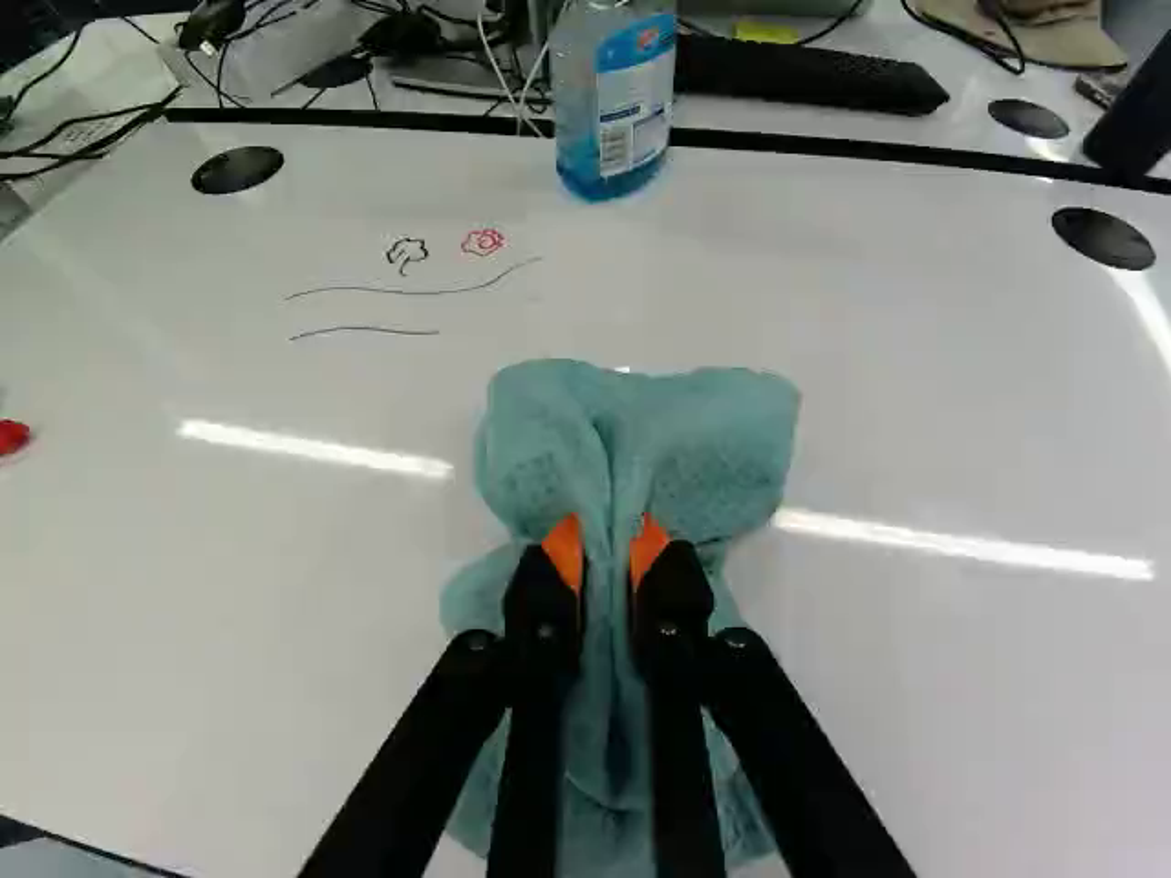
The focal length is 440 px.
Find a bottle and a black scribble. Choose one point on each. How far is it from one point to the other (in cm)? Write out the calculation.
Bottle: pixel (612, 46), depth ≈ 31.0 cm
Black scribble: pixel (518, 266), depth ≈ 35.8 cm
Offset across the image ≈ 15.9 cm
Depth offset = 35.8 − 31.0 = 4.8 cm
Total distance = √(offset across the image² + depth offset²) = √(15.9² + 4.8²) = 16.6 cm
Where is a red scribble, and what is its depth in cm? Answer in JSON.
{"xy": [482, 242], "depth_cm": 37.4}
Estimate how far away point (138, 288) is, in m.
0.347
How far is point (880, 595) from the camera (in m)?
0.222
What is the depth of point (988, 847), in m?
0.170
